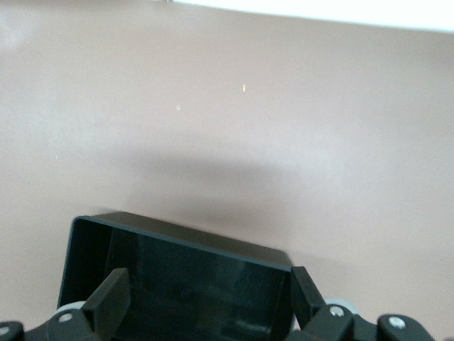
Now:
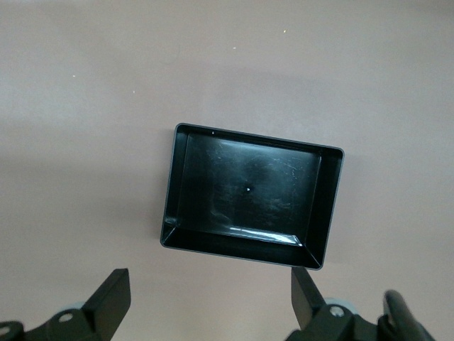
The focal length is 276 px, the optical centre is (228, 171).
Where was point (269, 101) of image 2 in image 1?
[219, 179]
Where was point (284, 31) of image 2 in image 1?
[242, 88]
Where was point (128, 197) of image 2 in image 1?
[41, 284]
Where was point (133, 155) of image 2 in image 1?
[50, 234]
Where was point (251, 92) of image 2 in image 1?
[195, 165]
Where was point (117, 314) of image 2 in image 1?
on the gripper
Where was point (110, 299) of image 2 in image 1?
on the gripper
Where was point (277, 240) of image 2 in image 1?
out of view
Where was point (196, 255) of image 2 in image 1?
out of view
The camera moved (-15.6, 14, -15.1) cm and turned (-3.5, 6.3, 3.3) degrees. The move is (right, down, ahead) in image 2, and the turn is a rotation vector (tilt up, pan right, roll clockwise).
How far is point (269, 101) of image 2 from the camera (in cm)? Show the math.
Match in image 1: (219, 179)
Lens distortion: small
Without the rotation = (219, 179) rotated by (3.5, -6.3, -3.3) degrees = (188, 164)
Shift in x = 188 − 269 = -81 px
Pixels from centre = 188 − 228 = -40 px
Depth = (focal length × move right − pixels from centre × move ahead) / shift = (276 × (-15.6) − (-40) × (-15.1)) / (-81) = (-4305.6 − 604) / (-81) = -4909.6 / (-81) = 60.6 cm
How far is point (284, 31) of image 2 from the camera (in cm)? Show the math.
Match in image 1: (242, 88)
Lens distortion: small
Without the rotation = (242, 88) rotated by (3.5, -6.3, -3.3) degrees = (206, 69)
Shift in x = 206 − 284 = -78 px
Pixels from centre = 206 − 228 = -22 px
Depth = (focal length × move right − pixels from centre × move ahead) / shift = (276 × (-15.6) − (-22) × (-15.1)) / (-78) = (-4305.6 − 332.2) / (-78) = -4637.8 / (-78) = 59.5 cm
